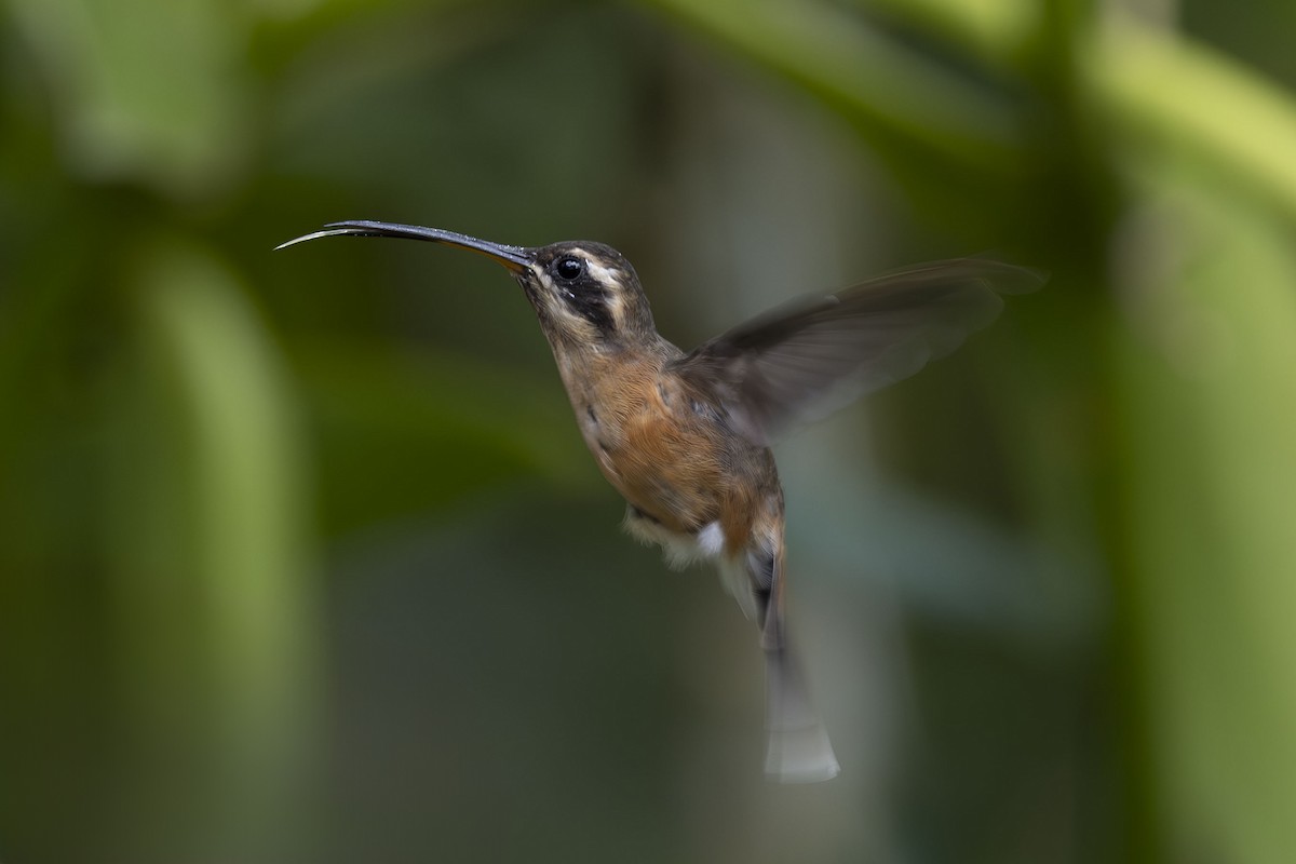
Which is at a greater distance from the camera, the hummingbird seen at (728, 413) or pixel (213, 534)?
pixel (213, 534)
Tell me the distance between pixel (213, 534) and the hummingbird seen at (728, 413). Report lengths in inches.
5.2in
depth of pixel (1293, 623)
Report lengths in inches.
17.7in
